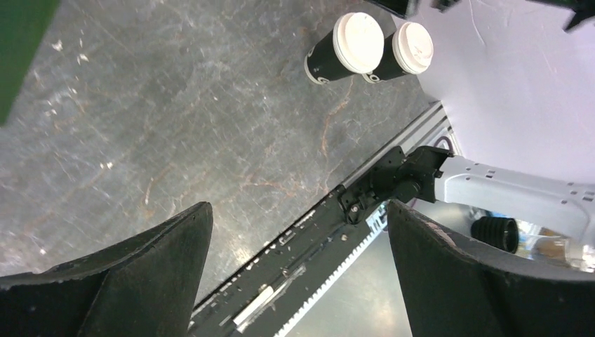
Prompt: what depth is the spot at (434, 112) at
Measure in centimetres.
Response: 73.2

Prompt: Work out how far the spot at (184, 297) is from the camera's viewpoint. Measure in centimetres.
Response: 11.2

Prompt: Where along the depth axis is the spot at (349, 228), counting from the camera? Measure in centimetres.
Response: 55.1

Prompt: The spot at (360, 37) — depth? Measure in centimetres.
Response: 44.2

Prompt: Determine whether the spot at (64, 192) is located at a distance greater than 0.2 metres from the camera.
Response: yes

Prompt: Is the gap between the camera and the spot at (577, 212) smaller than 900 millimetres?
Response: yes

